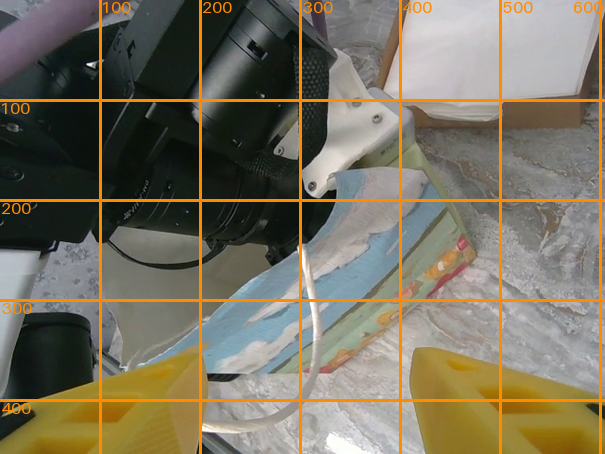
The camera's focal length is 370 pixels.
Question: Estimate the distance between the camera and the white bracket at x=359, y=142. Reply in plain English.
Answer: The estimated depth of the white bracket at x=359, y=142 from the camera is 0.219 m.

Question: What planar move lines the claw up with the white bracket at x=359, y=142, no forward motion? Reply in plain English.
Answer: Pointing the fingers straight at the white bracket at x=359, y=142 calls for a shift of 0.033 m right and 0.024 m up.

